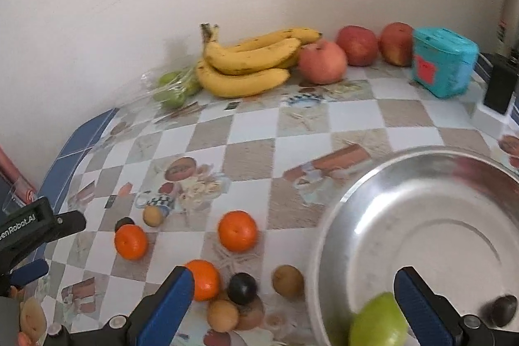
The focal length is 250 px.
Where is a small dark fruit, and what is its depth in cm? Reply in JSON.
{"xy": [242, 288], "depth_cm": 18.8}
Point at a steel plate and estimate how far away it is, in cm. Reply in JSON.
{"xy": [450, 213], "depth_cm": 20.3}
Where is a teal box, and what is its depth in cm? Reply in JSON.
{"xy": [443, 55], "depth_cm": 24.1}
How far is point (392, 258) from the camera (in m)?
0.195
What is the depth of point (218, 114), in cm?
36.0
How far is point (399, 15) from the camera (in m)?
0.354
